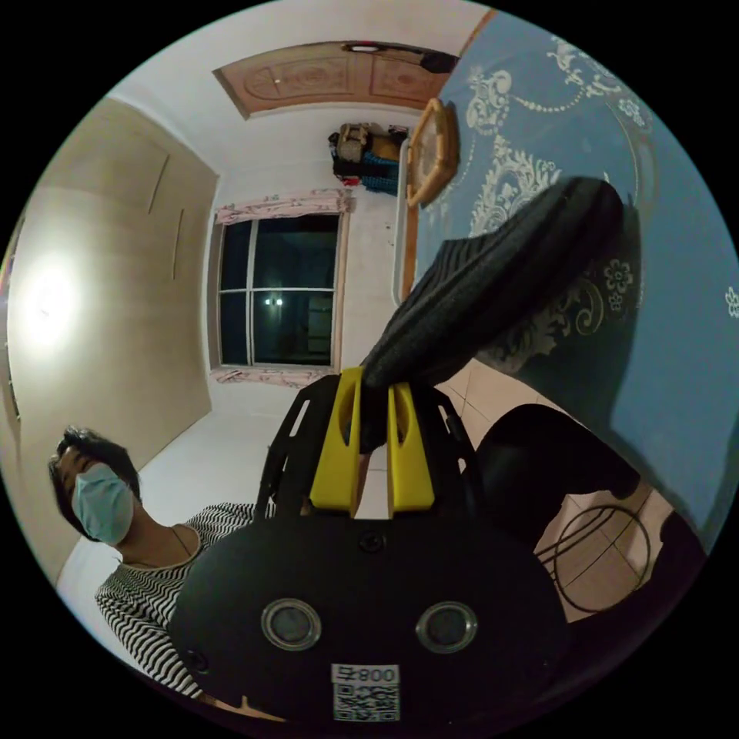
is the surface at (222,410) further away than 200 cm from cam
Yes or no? yes
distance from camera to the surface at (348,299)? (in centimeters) about 305.2 cm
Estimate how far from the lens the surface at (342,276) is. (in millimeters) about 2967 mm
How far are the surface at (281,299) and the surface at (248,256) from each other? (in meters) about 1.002 m
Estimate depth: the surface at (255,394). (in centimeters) about 336.6 cm
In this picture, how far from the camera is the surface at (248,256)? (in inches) about 117.4 in
